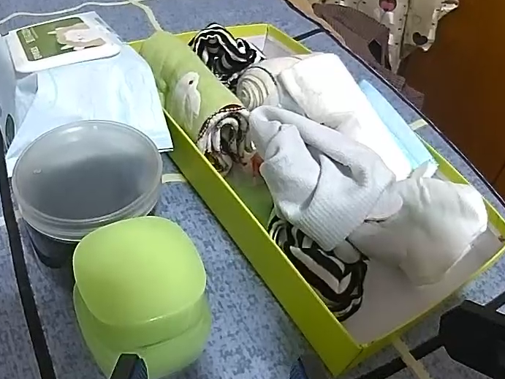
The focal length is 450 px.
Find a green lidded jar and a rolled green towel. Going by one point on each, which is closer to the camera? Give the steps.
Green lidded jar: pixel (141, 293), depth ≈ 15.9 cm
Rolled green towel: pixel (192, 88), depth ≈ 25.3 cm
Compare the depths: 15.9 < 25.3
Answer: green lidded jar
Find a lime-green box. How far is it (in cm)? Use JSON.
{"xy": [294, 279], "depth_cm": 20.6}
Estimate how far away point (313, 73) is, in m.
0.272
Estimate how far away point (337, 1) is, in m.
0.888
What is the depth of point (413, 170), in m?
0.262
